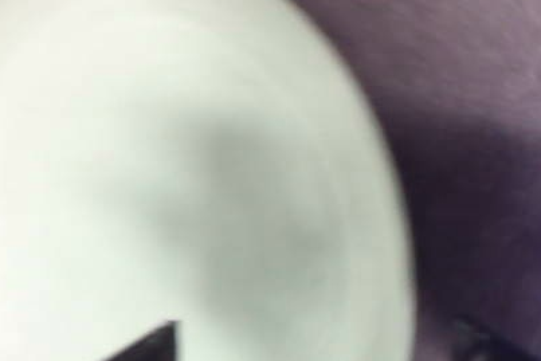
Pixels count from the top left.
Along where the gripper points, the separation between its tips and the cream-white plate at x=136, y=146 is 85 mm.
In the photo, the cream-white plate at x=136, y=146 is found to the left of the gripper.
